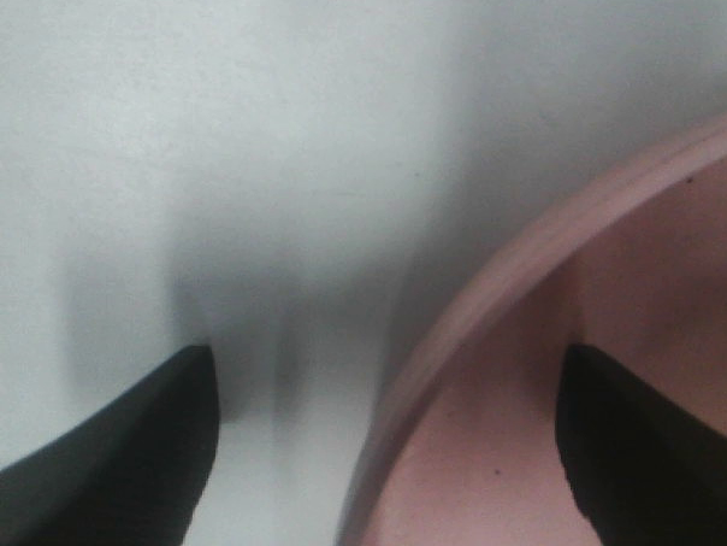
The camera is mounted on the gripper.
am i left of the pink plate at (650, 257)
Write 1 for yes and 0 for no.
1

